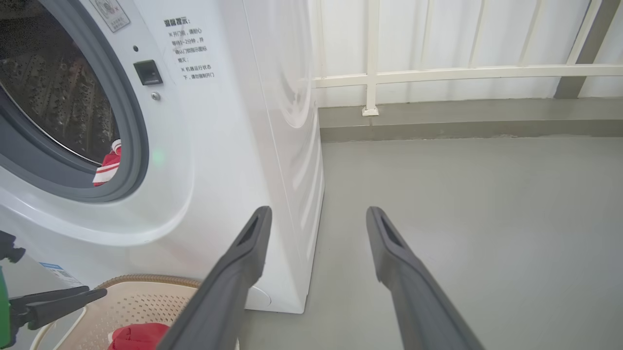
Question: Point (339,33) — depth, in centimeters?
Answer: About 100.0 cm from the camera.

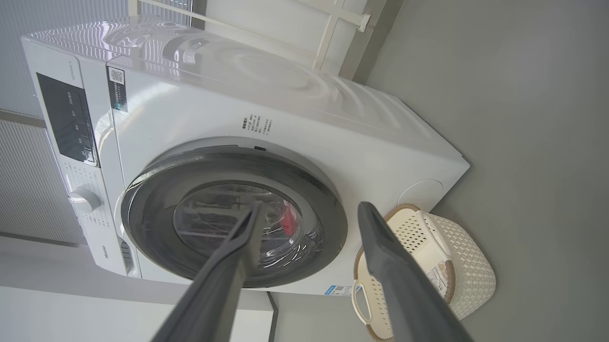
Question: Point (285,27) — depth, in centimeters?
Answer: About 114.6 cm from the camera.

